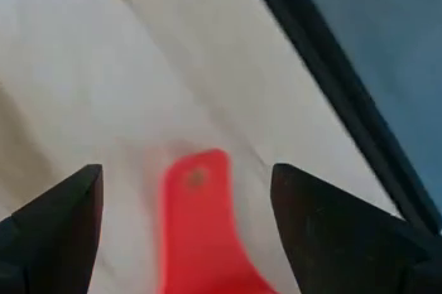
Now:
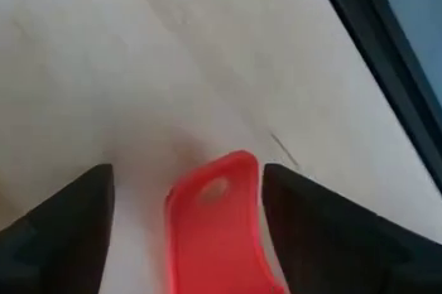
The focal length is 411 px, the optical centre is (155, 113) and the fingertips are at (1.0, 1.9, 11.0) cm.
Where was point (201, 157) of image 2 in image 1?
[185, 152]
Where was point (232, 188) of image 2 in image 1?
[210, 177]
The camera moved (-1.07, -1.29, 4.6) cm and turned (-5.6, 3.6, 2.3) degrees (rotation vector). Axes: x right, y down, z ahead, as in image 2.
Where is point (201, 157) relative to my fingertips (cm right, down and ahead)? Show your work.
Same point in image 1: (185, 152)
Lens distortion: small
Without the rotation = (185, 152) rotated by (5.6, -3.6, -2.3) degrees = (160, 111)
Disparity in y = 111 - 157 = -46 px
Pixels from centre = 111 - 113 = -2 px
Depth = (focal length * move down - pixels from centre * move ahead) / disparity = (411 * (-1.29) - (-2) * 4.6) / (-46) = (-530.19 - (-9.2)) / (-46) = -520.99 / (-46) = 11.3 cm
Right of the camera = (x - centre x) * depth / focal length = (201 - 155) * 11.3 / 411 = 1.3 cm
Down from the camera = (y - centre y) * depth / focal length = (157 - 113) * 11.3 / 411 = 1.2 cm
Offset = (right, down, depth) - fingertips = (1.3, 1.2, 11.3) - (1.0, 1.9, 11.0) = (0.3, -0.7, 0.3) cm
Between the fingers? maybe
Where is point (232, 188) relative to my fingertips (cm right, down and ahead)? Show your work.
Same point in image 1: (210, 177)
Lens distortion: small
Without the rotation = (210, 177) rotated by (5.6, -3.6, -2.3) degrees = (185, 134)
Disparity in y = 134 - 188 = -54 px
Pixels from centre = 134 - 113 = 21 px
Depth = (focal length * move down - pixels from centre * move ahead) / disparity = (411 * (-1.29) - 21 * 4.6) / (-54) = (-530.19 - 96.6) / (-54) = -626.79 / (-54) = 11.6 cm
Right of the camera = (x - centre x) * depth / focal length = (232 - 155) * 11.6 / 411 = 2.2 cm
Down from the camera = (y - centre y) * depth / focal length = (188 - 113) * 11.6 / 411 = 2.1 cm
Offset = (right, down, depth) - fingertips = (2.2, 2.1, 11.6) - (1.0, 1.9, 11.0) = (1.2, 0.2, 0.6) cm
Between the fingers? maybe
